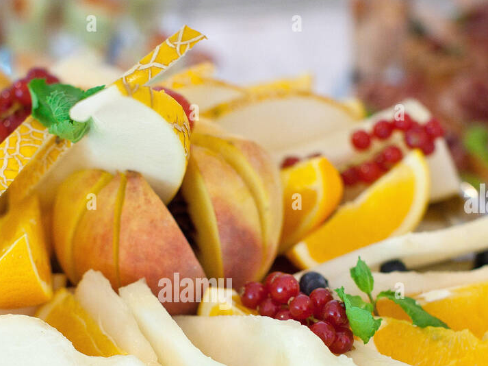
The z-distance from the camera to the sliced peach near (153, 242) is 49.2 cm.
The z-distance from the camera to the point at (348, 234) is 57.0 cm.
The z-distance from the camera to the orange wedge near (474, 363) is 47.5 cm.
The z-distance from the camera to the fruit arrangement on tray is 50.1 cm.
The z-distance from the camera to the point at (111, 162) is 50.0 cm.
